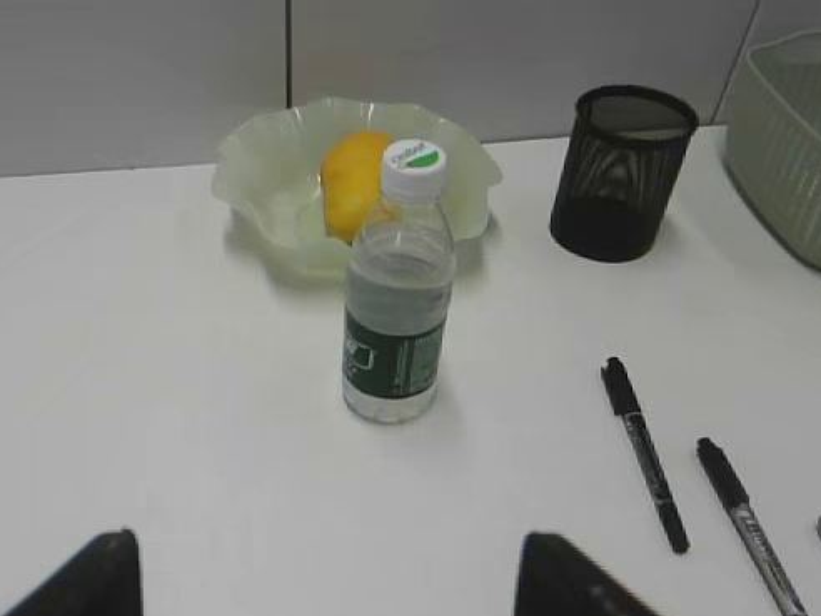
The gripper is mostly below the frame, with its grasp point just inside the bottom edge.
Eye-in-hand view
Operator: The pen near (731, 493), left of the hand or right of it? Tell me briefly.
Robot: Confirmed: right.
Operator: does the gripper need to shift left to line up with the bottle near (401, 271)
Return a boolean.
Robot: false
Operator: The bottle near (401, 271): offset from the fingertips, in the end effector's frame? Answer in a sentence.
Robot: Shift 4.4 centimeters right, 2.8 centimeters down and 31.4 centimeters forward.
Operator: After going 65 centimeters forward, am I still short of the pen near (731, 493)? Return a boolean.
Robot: false
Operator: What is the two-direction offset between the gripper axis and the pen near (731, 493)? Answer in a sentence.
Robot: To line the gripper up with the pen near (731, 493) in its own frame, it should move 23.0 centimeters right and 15.2 centimeters down.
